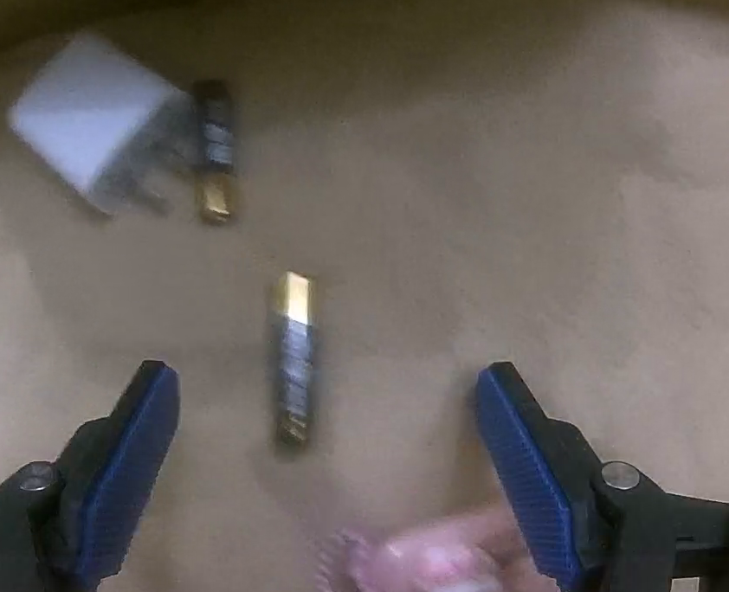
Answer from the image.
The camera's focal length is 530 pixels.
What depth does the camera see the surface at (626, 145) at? 4.9 inches
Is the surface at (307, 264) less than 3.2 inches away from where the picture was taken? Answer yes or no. no
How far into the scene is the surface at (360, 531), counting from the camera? 5.3 inches
